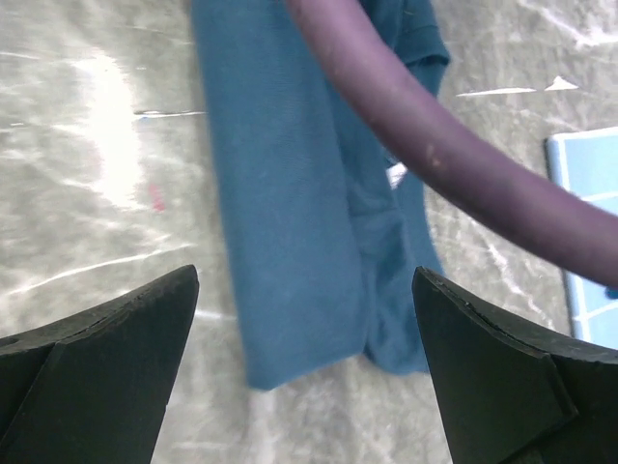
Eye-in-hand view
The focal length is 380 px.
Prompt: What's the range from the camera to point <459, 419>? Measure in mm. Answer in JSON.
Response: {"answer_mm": 103}

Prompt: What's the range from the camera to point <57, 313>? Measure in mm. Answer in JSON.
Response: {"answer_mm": 206}

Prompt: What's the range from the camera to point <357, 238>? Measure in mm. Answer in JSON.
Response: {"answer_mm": 232}

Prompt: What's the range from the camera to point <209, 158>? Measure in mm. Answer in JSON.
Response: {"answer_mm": 224}

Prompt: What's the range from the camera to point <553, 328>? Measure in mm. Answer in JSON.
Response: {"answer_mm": 271}

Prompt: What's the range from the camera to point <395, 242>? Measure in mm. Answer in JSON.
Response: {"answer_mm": 233}

